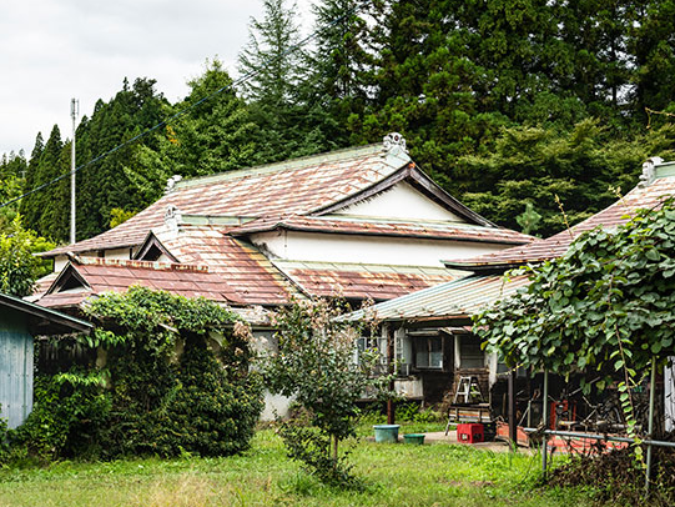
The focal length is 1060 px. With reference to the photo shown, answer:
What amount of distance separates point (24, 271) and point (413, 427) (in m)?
11.6

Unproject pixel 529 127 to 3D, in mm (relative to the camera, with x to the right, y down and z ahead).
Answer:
(7480, -4880, 41896)

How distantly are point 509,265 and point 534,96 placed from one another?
22.8m

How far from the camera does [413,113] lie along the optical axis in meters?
45.4

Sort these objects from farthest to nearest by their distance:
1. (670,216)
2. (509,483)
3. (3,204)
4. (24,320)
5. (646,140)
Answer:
(646,140) → (3,204) → (24,320) → (509,483) → (670,216)

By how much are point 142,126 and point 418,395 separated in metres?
34.6

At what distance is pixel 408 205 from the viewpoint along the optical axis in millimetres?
33172

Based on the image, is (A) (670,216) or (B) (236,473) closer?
(A) (670,216)

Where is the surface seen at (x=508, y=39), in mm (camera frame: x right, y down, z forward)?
(7385, -9252, 46604)

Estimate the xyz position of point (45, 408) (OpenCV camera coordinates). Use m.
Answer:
(-4.90, 2.60, 17.58)

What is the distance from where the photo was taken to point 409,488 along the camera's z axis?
13.7 m

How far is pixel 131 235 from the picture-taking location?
34935 millimetres

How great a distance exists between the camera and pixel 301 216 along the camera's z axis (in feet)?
99.9

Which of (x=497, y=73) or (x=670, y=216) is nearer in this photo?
(x=670, y=216)

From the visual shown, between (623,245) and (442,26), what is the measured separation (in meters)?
37.5

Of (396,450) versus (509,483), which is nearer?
(509,483)

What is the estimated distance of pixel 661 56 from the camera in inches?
1691

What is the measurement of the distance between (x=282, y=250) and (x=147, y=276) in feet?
24.0

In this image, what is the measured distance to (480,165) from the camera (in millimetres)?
41525

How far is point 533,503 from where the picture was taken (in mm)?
11972

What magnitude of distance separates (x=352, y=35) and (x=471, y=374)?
1093 inches

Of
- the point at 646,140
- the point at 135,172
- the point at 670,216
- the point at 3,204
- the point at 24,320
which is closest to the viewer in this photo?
the point at 670,216

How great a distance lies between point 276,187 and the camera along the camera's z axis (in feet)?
116
